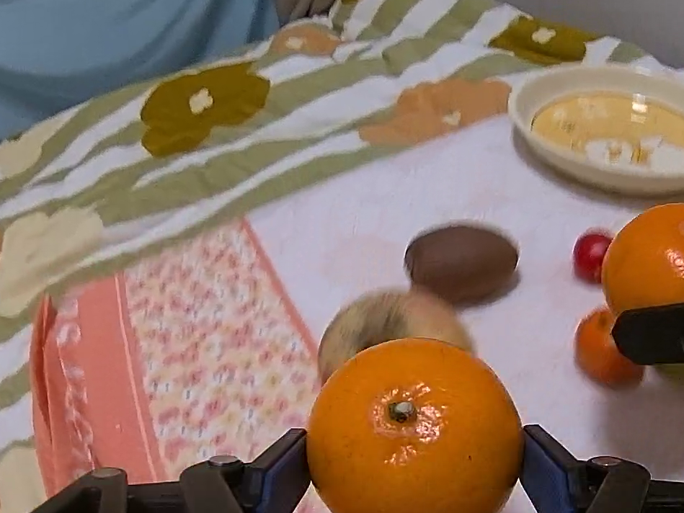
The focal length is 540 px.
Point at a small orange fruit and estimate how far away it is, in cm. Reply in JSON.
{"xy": [414, 429], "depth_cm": 12.5}
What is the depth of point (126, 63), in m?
1.20
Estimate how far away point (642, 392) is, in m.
0.26
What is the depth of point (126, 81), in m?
1.23
